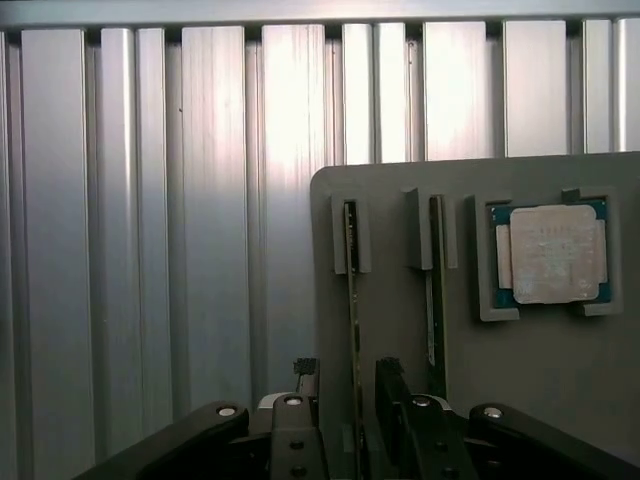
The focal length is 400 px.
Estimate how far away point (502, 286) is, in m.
0.175
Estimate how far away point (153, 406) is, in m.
0.198
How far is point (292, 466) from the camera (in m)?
0.077
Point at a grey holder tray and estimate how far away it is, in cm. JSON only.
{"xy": [558, 362], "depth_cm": 18.6}
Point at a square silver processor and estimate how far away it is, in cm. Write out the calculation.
Position in the image: (556, 249)
Edge pixels: (557, 205), (557, 303)
Apparent size = 303 − 205 = 98 px
Physical size ≈ 4.3 cm
Depth = focal length × physical size ÷ apparent size = 400 × 4.3 ÷ 98 = 17.6 cm
